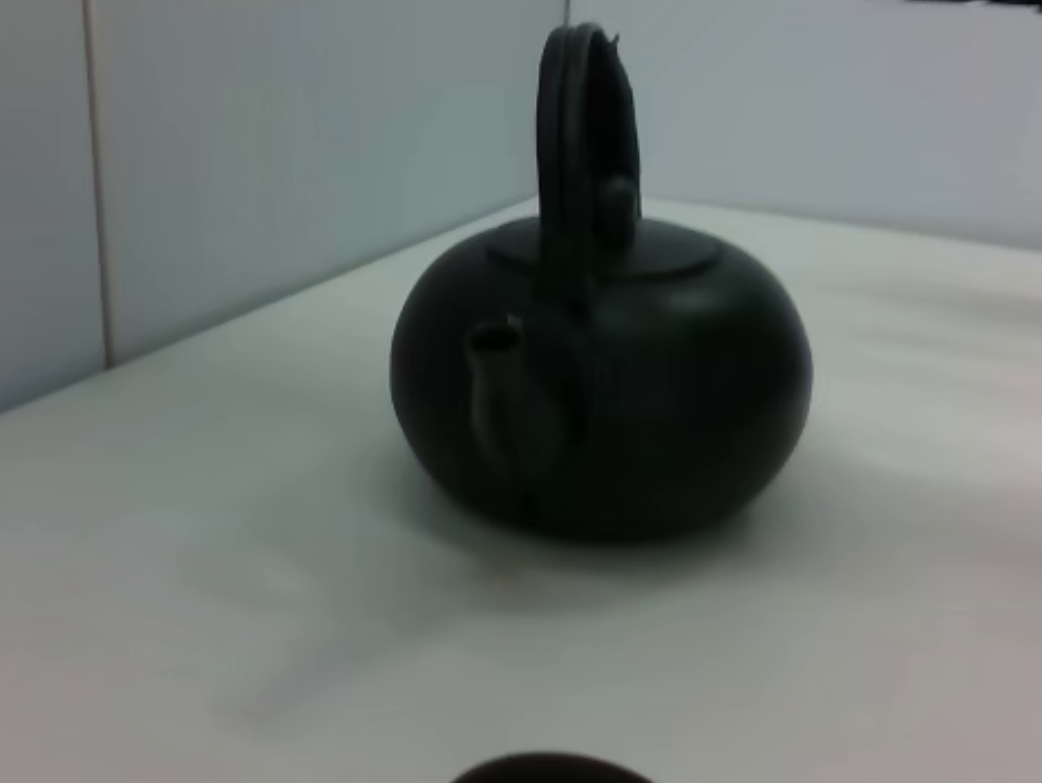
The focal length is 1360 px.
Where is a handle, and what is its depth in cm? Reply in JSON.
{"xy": [582, 135], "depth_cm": 39.1}
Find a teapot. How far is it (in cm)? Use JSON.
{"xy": [604, 381], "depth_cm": 39.2}
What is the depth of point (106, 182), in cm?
56.1
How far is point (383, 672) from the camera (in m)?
0.362
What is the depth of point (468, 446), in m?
0.413
